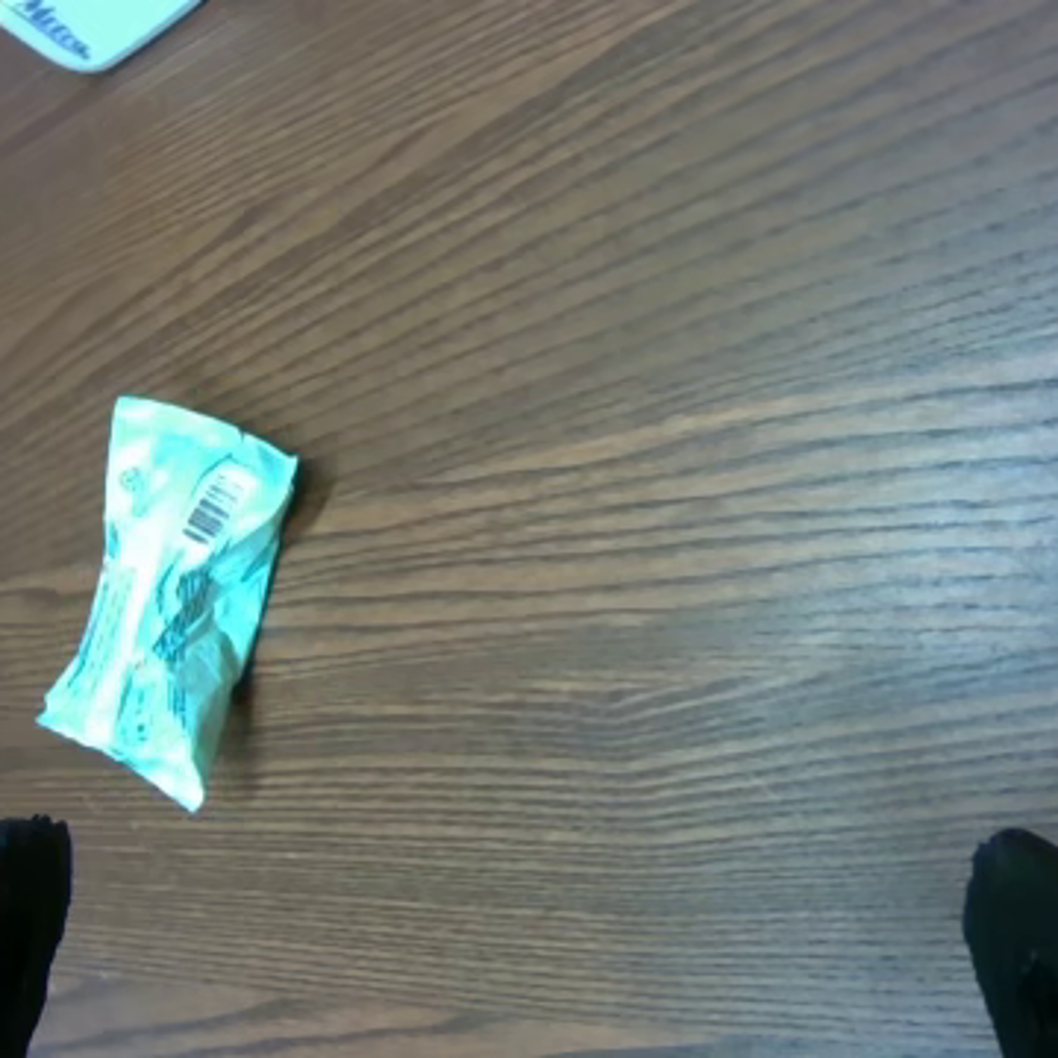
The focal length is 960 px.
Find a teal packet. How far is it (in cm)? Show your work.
Pixel: (136, 700)
Opposite edges: (126, 766), (211, 418)
Size in pixels = sqrt((211 - 126)^2 + (766 - 418)^2) = 358 px
True size ≈ 11.9 cm
Distance = focal length * true size / size in pixels = 960 * 11.9 / 358 = 31.9 cm
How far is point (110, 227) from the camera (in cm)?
40.3
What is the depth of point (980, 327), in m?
0.230
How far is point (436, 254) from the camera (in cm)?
31.4
